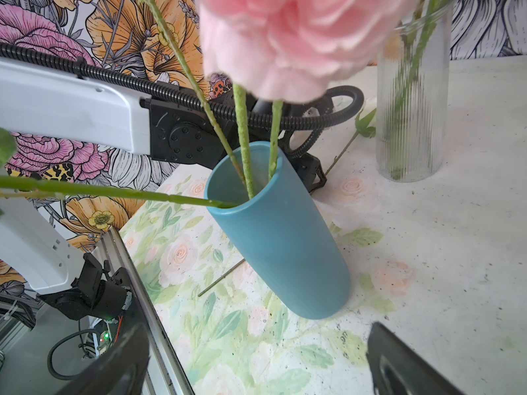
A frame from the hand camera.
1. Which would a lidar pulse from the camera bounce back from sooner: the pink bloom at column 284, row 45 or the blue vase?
the pink bloom
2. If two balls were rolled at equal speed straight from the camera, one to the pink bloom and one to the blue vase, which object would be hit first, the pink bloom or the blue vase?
the pink bloom
